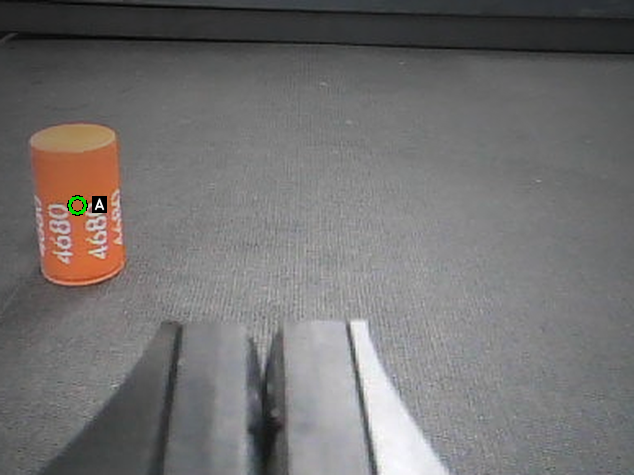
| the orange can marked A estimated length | 8.8 cm |
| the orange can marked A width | 4.4 cm |
